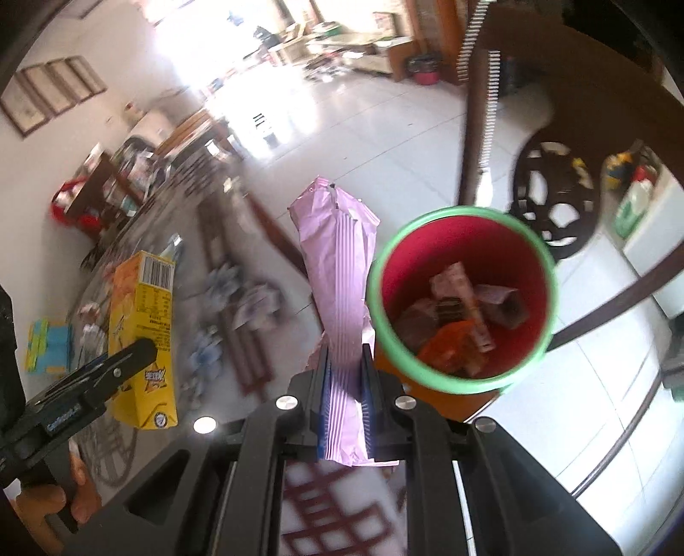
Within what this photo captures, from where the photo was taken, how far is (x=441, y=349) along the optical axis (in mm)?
386

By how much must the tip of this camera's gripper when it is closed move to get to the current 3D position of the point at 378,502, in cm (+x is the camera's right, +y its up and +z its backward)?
(2.9, -14.0, -3.4)

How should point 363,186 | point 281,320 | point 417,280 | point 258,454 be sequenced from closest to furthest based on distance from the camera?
1. point 258,454
2. point 281,320
3. point 417,280
4. point 363,186

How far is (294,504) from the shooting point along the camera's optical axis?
176mm

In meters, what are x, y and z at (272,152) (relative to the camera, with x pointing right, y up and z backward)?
(-0.554, 1.076, -1.833)

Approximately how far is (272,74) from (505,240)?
15.311 feet

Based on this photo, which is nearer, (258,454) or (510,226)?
(258,454)

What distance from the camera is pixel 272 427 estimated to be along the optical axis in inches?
2.57

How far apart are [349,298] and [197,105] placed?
376.9 centimetres

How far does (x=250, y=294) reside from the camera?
11.31 inches

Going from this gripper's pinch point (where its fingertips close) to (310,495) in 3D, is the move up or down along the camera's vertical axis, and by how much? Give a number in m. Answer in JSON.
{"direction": "down", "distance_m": 0.145}

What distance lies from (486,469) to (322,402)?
2.22 inches

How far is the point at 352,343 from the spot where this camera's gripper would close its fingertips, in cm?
1.9

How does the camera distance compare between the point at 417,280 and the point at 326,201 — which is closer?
the point at 326,201

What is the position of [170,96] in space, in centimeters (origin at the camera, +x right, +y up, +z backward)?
(-219.5, 244.8, -211.8)

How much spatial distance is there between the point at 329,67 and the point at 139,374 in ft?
11.505

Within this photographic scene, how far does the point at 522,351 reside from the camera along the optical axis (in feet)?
0.909

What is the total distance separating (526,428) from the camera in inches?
25.84

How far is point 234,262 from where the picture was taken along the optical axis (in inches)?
12.52

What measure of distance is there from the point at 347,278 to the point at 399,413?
0.065 metres

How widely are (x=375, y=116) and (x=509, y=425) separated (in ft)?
6.625

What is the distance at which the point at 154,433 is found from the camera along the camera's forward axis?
9.95 inches

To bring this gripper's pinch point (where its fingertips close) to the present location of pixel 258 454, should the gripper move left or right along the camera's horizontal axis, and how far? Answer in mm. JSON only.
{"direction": "left", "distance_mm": 22}

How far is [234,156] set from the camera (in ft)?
6.549

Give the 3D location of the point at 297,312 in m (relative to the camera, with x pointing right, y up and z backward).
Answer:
(-0.046, -0.025, -0.263)

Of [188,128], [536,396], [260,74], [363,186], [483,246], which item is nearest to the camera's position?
[483,246]
